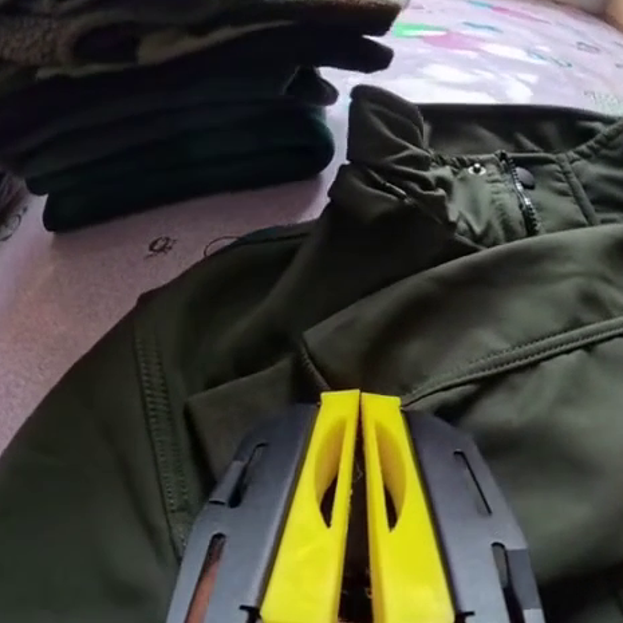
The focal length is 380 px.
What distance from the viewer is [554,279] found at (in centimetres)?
22.1

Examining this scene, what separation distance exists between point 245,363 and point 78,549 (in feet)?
0.469

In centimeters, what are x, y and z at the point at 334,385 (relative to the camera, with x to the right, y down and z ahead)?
(1.2, 3.8, 19.4)

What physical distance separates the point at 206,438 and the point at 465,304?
16.7 cm

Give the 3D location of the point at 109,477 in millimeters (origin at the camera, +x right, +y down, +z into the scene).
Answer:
(-112, 83, 175)

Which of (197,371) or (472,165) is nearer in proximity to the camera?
(197,371)

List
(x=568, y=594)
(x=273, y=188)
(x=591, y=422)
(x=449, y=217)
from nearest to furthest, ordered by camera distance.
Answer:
(x=568, y=594)
(x=591, y=422)
(x=449, y=217)
(x=273, y=188)

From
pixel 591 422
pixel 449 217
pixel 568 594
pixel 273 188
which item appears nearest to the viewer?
pixel 568 594

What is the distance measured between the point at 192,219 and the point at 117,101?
0.128 meters

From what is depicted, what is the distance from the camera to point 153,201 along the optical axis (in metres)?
0.365

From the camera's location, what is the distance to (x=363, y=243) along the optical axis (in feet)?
0.776

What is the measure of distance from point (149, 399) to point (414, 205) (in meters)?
0.189

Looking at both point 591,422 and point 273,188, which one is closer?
point 591,422

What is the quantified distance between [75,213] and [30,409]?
209 mm

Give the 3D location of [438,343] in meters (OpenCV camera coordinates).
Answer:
(0.073, 0.017, 0.209)

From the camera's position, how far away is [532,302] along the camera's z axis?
0.215m

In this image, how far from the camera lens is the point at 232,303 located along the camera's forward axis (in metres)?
0.236

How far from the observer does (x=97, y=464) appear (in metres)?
0.180

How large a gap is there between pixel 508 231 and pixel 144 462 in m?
0.274

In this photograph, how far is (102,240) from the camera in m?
0.355

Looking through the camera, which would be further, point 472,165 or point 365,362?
point 472,165

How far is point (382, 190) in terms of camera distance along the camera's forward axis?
0.232 meters

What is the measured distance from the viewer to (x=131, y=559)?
15.0 centimetres
